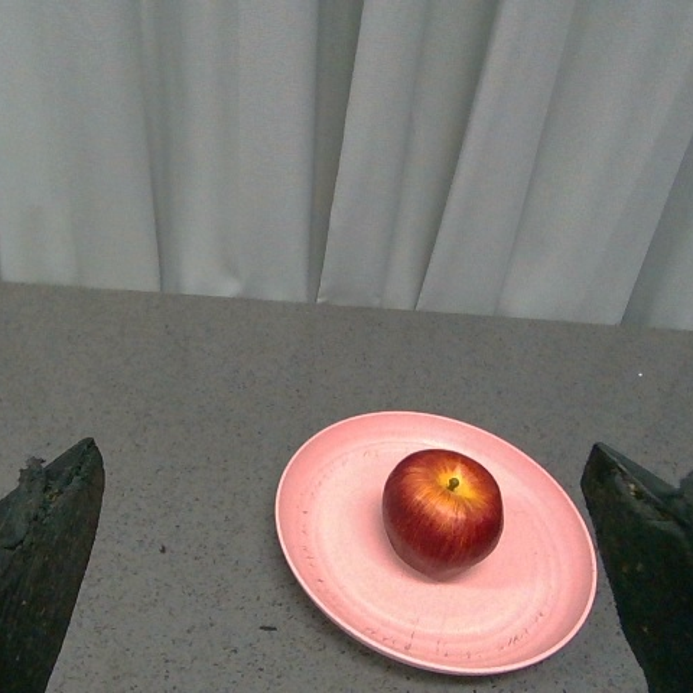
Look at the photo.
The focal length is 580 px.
1. Straight-line distance, gripper fingertips to the pink plate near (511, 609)? Report lengths in cm.
34.5
2. Please say whether the apple lies to the right of the robot's hand.
Yes
3. vertical distance from gripper axis to the apple (end-effector frame)? Report lengths in cm. Count down as positive.
19.8
